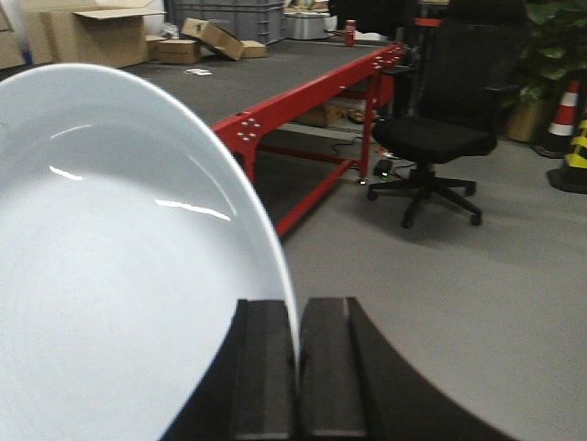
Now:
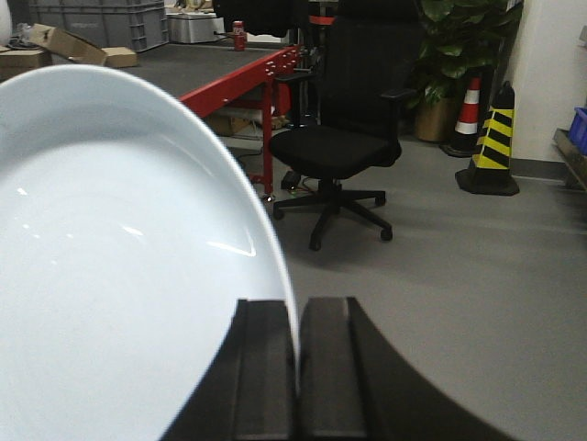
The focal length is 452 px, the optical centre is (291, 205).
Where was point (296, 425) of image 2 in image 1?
on the gripper
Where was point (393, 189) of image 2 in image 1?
[483, 182]
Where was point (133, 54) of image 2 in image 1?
[263, 47]
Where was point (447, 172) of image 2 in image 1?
[537, 170]
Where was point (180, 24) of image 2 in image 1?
[295, 22]
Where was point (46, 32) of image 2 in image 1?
[199, 25]
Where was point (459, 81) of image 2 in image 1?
[558, 83]
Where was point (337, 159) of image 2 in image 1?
[437, 145]
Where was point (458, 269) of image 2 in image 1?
[546, 257]
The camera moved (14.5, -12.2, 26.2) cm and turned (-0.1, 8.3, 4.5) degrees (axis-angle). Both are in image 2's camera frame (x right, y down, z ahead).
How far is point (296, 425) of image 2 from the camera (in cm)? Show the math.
Same point in image 1: it moves with the camera, so can't triangulate
Depth ≈ 7.7 cm
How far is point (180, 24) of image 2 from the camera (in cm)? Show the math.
Same point in image 1: (295, 22)
Lens distortion: small
Without the rotation = (295, 22) rotated by (0.1, -8.3, -4.5) degrees = (215, 22)
Shift in x = 215 − 180 = 35 px
Pixels from centre = 215 − 291 = -76 px
Depth = (focal length × move right − pixels from centre × move ahead) ÷ shift = (452 × 14.5 − (-76) × 26.2) ÷ 35 = (6554 − (-1991.2)) ÷ 35 = 8545.2 ÷ 35 = 244.1 cm
